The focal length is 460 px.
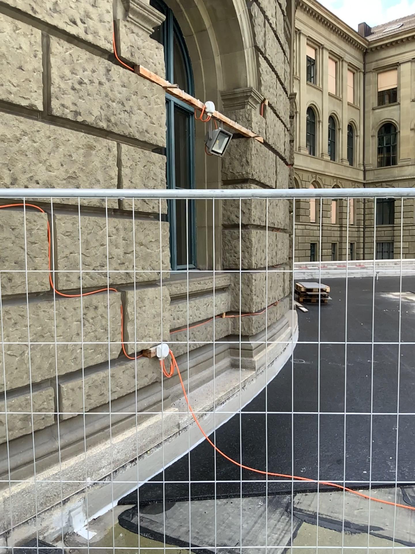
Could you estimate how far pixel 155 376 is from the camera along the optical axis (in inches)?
139

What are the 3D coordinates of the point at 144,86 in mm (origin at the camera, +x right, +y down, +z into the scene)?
(-461, -1367, 3348)

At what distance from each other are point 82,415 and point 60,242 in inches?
43.6

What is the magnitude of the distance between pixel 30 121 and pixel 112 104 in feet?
2.22

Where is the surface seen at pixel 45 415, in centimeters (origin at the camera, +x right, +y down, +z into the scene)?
(-93, 80, 263)

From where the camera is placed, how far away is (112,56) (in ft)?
10.1

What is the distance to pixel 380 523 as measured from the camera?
284 cm

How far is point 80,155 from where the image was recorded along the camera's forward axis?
2.82 meters

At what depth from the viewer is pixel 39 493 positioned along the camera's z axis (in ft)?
6.35

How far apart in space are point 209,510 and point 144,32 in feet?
11.1

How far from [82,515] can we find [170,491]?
1.99 ft

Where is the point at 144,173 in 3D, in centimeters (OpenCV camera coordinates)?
(-47, -75, 340)

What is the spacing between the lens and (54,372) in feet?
8.68

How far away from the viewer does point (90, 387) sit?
9.80 feet

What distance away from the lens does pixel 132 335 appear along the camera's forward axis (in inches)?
120

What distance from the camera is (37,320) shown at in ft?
8.54

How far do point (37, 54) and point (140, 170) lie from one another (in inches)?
40.3
